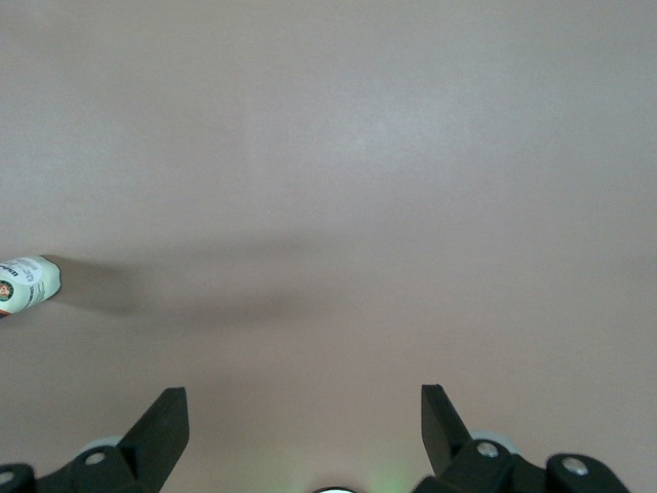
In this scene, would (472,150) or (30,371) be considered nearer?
(472,150)

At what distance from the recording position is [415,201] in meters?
0.613

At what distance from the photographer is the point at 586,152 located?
60.1 cm

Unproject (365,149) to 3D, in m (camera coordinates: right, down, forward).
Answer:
(0.053, -0.149, 0.600)

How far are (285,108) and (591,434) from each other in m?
0.750

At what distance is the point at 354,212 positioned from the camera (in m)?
0.615

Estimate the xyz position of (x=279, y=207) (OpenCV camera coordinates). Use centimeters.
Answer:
(-7.9, -6.2, 61.4)

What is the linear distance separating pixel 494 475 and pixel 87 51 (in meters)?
0.707

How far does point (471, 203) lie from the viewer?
2.014 feet

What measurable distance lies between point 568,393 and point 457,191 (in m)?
0.400

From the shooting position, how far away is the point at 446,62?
57.8 centimetres

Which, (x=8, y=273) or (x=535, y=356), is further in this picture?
(x=535, y=356)

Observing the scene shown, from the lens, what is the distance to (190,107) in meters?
0.588

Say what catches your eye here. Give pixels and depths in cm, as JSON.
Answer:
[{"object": "can", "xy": [26, 282], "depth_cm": 55.2}]

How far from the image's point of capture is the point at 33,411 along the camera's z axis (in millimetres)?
669

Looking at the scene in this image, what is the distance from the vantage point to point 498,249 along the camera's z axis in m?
0.626

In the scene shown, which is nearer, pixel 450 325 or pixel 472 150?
pixel 472 150

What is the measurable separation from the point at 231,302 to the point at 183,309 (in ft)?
0.261
